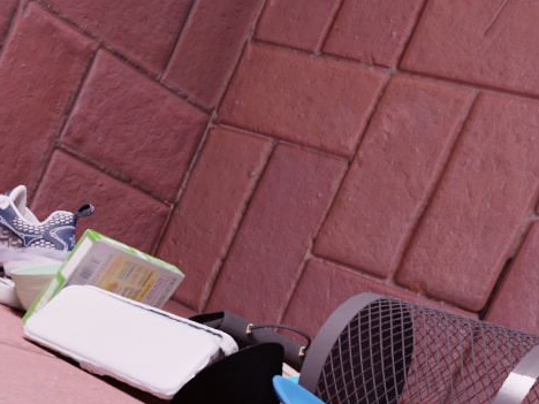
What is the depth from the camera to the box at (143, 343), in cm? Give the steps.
Edge pixels: (23, 326), (237, 350)
Real size parallel to the image plane ≈ 22.6 cm
Apparent size = √((237 − 23)² + (350 − 326)²) = 215 px
Focal length ≈ 1060 px
Distance from the camera = focal length × real size / apparent size = 1060 × 22.6 / 215 = 111.4 cm
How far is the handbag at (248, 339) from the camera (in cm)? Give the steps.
Edge pixels: (190, 317), (303, 362)
Real size parallel to the image plane ≈ 17.8 cm
Apparent size = √((303 − 190)² + (362 − 317)²) = 122 px
Distance from the camera = focal length × real size / apparent size = 1060 × 17.8 / 122 = 154.7 cm
